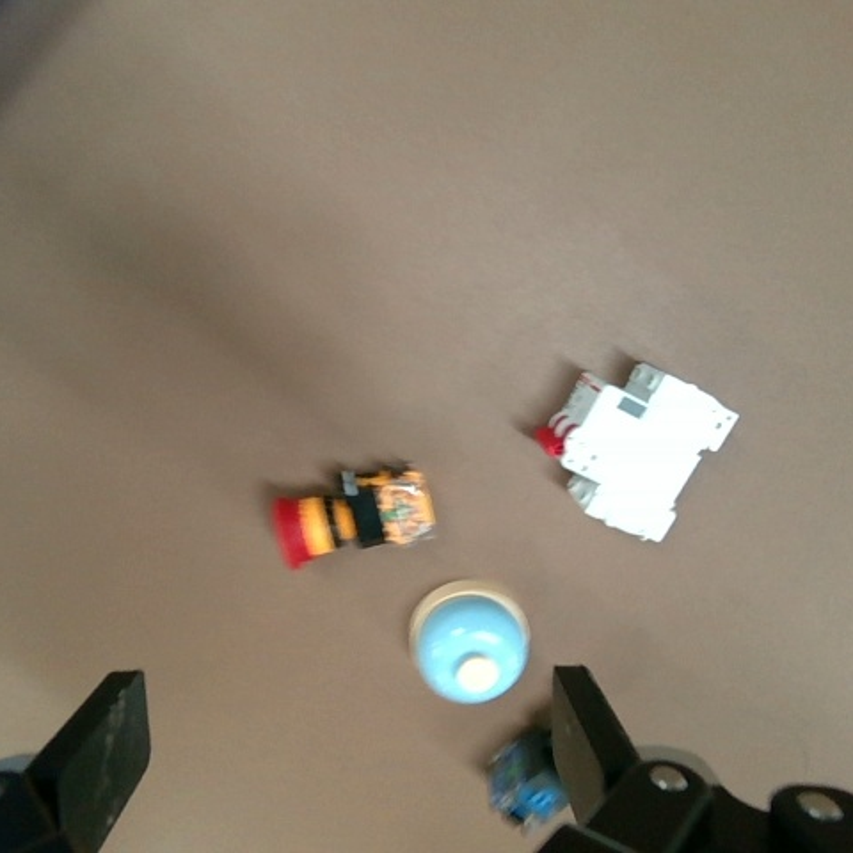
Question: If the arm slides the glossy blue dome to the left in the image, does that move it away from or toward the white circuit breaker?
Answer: away from

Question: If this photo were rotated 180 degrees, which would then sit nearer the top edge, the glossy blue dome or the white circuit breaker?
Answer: the glossy blue dome

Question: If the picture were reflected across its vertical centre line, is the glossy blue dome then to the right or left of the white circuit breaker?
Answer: right

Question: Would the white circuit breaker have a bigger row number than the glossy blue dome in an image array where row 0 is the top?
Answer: no

